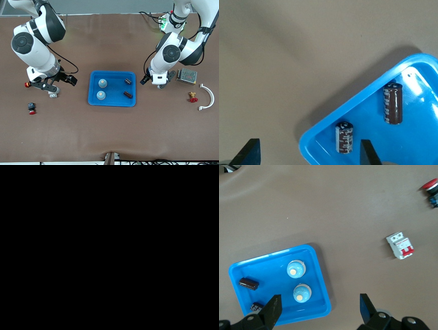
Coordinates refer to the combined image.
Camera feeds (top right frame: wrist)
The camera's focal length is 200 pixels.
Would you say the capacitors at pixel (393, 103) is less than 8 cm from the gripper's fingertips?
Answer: no
